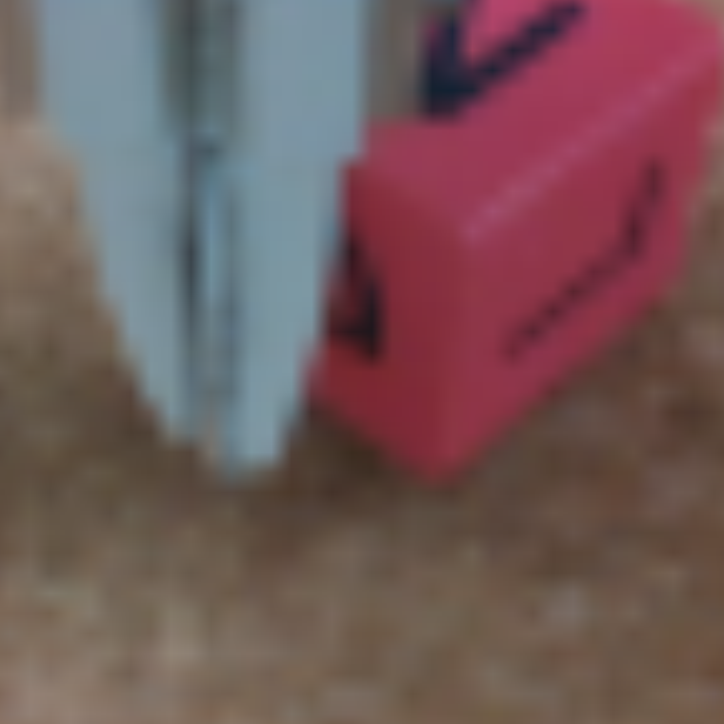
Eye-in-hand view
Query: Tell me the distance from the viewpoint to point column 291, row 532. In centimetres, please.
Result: ~19.4 cm
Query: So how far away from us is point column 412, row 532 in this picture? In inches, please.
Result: ~7.6 in
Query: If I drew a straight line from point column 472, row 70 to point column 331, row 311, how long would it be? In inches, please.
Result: ~1.0 in
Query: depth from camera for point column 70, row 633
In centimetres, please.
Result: ~18.7 cm
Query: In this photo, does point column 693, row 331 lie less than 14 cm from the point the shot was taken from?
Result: nope
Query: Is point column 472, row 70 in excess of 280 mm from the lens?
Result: nope
